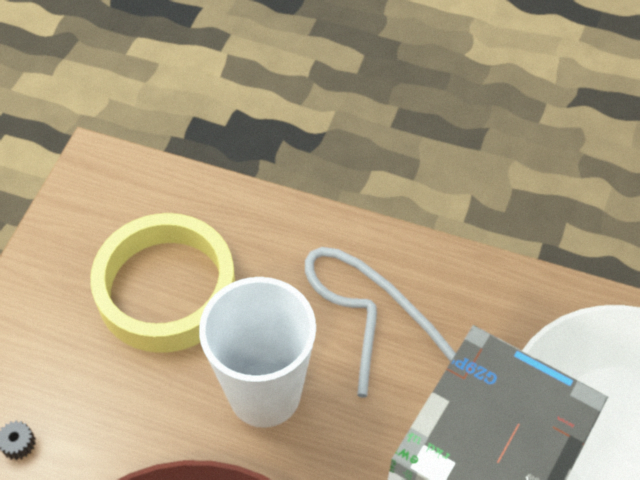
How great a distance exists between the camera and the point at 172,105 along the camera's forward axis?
182.7 centimetres

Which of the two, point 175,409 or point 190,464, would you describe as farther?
point 175,409

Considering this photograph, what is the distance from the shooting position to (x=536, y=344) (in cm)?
65.1

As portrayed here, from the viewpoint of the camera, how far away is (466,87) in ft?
6.07

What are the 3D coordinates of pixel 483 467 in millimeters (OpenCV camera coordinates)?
(67, 94, 423)

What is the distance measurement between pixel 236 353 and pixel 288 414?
1.97 inches

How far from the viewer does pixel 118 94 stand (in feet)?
6.04

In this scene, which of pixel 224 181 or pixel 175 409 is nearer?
pixel 175 409

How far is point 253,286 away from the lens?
0.60m

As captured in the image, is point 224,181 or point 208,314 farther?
point 224,181

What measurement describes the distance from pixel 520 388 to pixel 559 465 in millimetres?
37

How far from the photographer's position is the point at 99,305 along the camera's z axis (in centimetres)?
66.5

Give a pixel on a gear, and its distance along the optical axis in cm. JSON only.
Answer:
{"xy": [19, 445], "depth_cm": 62.7}

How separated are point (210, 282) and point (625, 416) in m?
0.28

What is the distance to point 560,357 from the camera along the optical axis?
658mm

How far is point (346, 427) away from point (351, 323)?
74 millimetres

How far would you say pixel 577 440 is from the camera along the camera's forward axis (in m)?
0.43

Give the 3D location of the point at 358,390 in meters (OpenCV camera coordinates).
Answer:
(0.025, 0.096, 0.654)
